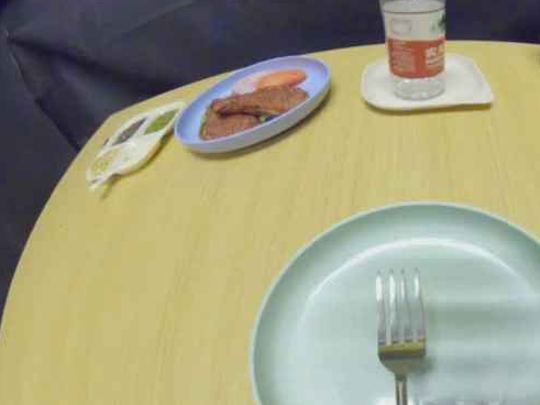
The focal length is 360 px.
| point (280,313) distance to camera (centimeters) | 21.7 |
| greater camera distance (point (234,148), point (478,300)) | point (234,148) |
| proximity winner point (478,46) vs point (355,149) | point (355,149) |
